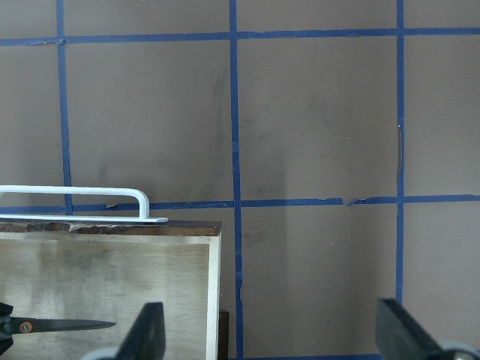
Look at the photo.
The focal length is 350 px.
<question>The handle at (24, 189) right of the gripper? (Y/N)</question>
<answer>N</answer>
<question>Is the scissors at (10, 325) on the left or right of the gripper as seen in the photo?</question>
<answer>left</answer>
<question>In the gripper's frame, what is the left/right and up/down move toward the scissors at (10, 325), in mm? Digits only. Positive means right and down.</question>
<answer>[-224, 89]</answer>
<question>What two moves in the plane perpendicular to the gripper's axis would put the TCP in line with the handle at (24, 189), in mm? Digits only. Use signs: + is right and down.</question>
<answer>[-233, -31]</answer>
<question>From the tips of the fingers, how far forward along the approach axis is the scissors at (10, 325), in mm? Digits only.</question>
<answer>149</answer>
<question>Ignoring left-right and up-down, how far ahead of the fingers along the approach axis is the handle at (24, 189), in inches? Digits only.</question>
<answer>7.7</answer>
